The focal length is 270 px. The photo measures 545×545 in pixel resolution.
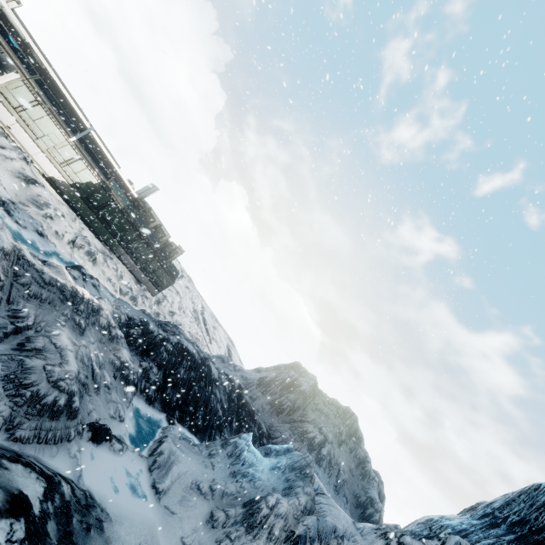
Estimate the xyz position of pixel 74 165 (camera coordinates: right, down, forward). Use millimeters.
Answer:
(-14384, -7764, 19797)

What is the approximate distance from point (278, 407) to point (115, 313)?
24246 millimetres

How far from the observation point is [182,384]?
53.3 feet

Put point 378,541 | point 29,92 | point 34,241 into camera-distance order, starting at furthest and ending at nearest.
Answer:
point 29,92 > point 34,241 > point 378,541

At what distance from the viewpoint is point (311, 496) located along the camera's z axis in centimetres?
1095

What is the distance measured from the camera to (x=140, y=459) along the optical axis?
9.58 metres

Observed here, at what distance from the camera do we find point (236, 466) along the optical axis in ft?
39.2

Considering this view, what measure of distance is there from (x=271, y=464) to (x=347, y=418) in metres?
25.2

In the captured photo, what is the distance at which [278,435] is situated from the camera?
2675 cm

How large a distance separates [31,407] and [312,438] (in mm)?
26233

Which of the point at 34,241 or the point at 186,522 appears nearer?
the point at 186,522

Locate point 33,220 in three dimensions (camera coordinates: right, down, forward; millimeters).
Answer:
(-12710, -2787, 14500)

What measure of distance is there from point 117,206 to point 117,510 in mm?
21019

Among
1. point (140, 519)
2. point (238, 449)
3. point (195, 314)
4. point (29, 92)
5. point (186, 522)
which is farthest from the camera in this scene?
point (195, 314)

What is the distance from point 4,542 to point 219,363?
3462 centimetres

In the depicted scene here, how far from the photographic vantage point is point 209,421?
59.1 feet

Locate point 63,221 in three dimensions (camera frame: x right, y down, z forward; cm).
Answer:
(-1305, -316, 1702)

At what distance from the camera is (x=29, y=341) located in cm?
729

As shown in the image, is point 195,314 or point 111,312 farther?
point 195,314

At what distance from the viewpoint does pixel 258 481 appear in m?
11.4

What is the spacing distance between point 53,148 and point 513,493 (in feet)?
122

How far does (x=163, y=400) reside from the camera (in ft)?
46.9

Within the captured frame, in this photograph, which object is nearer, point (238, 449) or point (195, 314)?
point (238, 449)
